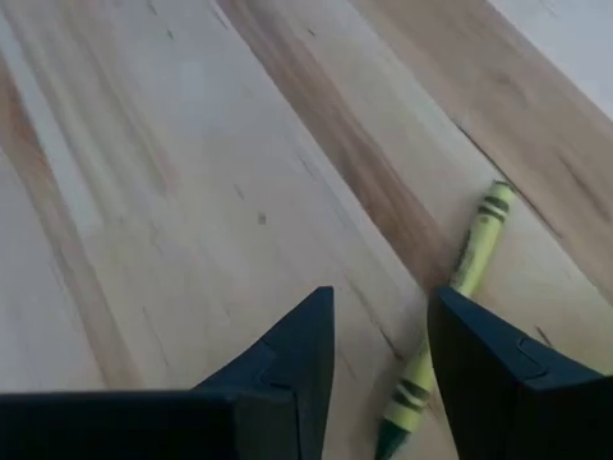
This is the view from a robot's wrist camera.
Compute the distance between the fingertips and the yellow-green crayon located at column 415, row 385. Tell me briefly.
2.8 cm in a straight line.
